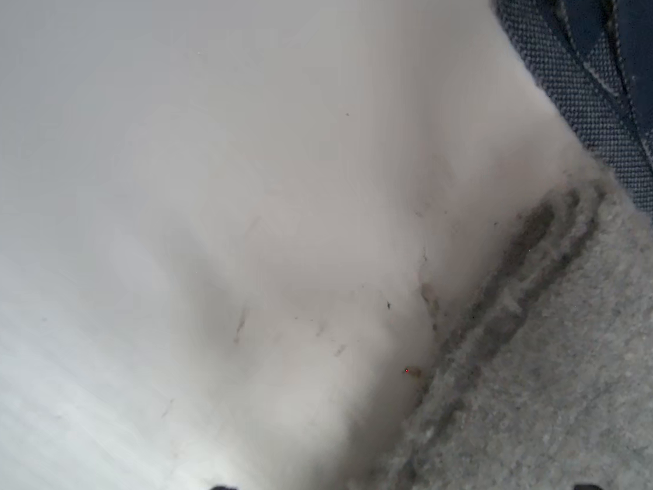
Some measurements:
### How far is the spot at pixel (17, 278) located from the spot at pixel (293, 151), in m?
about 0.081 metres

### Tell me how far into the scene the spot at pixel (293, 151) sits, measured from the camera. [m]
about 0.134 metres

### Tell me the distance between the camera and the spot at pixel (95, 183). [m]
about 0.127 metres

### Give me the depth of the spot at pixel (201, 233). [m]
about 0.131 metres

### Camera-to-spot at pixel (514, 481) range, in m?
about 0.120 metres

### Estimate the camera's range to the spot at pixel (174, 69). [m]
about 0.129 metres

